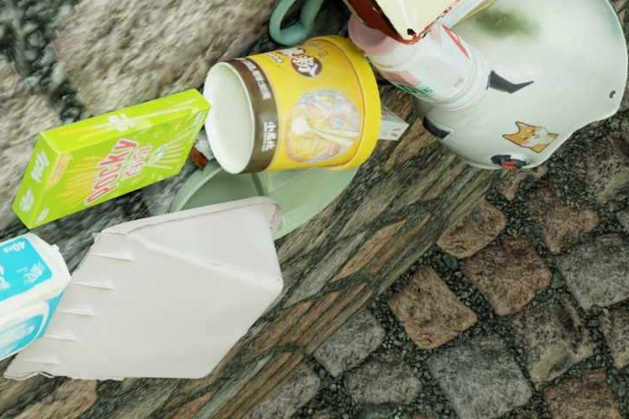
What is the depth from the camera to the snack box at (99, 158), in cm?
63.0
